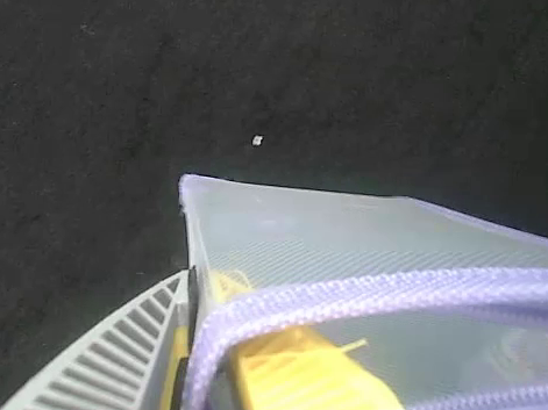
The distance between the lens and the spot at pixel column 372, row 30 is 29.3 centimeters.
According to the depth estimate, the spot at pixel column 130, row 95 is 28.6 centimeters from the camera.
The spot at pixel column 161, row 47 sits 28.7 centimeters from the camera.
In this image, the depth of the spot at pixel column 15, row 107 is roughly 28.3 centimeters.
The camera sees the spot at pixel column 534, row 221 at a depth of 29.8 centimeters.
